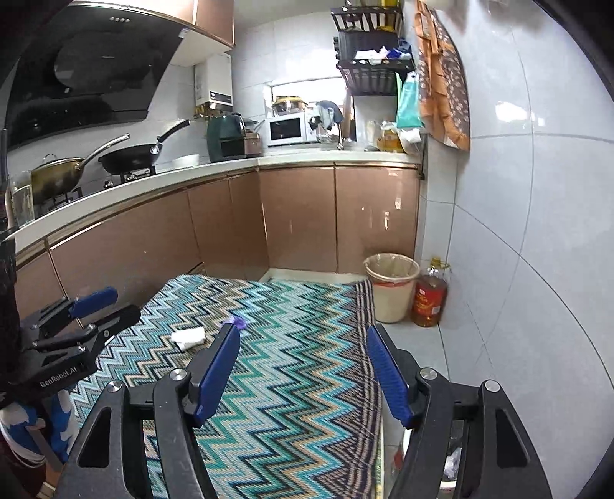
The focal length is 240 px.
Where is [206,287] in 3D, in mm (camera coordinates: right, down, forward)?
(-271, 56, 618)

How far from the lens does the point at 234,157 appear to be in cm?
135.2

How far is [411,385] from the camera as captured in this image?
0.221 feet

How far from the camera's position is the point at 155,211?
2.135 ft

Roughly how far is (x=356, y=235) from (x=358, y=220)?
0.09 meters

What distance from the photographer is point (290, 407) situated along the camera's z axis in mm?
304

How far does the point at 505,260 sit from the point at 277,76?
1.98 metres

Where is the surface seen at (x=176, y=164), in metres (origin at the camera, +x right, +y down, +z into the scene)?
(-0.750, -0.603, 1.153)

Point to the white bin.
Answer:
[449,466]

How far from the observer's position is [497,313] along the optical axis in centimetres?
49.1

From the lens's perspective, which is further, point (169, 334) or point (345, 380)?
point (169, 334)

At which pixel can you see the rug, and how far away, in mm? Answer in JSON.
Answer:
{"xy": [291, 403], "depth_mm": 311}

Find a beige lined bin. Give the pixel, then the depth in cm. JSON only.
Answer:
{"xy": [391, 286], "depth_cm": 99.8}

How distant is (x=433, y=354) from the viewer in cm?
89.4

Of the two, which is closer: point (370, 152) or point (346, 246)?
point (370, 152)

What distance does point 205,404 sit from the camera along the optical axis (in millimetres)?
63

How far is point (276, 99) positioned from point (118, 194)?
1.62 meters

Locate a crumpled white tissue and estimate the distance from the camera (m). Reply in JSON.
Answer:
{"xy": [188, 337], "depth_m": 0.422}

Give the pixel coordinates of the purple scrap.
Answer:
(236, 319)

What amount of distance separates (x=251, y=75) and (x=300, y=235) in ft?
4.87

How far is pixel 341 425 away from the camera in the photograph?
0.27m

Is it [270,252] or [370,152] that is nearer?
[370,152]

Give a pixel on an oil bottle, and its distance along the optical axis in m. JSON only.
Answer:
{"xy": [429, 299], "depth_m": 0.991}
